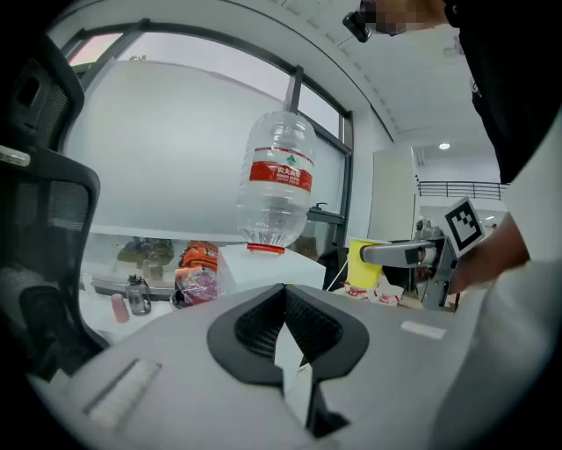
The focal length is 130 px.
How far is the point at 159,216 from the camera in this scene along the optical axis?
1.925 feet

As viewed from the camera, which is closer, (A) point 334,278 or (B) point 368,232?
(A) point 334,278

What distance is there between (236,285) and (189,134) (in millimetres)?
869

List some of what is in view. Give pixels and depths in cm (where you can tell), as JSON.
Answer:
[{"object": "white water dispenser", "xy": [265, 269]}, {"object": "cup", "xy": [365, 265], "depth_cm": 17.9}]

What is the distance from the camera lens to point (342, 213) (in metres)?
1.41

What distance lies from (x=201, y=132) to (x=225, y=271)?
0.82 meters

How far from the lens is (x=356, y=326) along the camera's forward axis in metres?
0.05

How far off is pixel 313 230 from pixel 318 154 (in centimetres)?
75.5

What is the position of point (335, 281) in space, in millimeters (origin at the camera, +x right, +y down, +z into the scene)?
(420, 466, 966)

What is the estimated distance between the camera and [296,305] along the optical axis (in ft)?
0.29

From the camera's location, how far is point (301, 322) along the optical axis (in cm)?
8.2

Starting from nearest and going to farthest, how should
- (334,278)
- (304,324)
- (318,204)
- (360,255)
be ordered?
(304,324) → (360,255) → (334,278) → (318,204)

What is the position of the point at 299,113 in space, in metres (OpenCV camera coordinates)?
(0.150, -0.930, 0.933)

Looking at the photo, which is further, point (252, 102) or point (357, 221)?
point (357, 221)

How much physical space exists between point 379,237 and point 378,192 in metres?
0.45

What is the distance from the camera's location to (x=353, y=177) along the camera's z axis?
1385mm

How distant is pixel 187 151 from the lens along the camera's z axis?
0.62 meters

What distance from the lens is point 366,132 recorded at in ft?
4.10
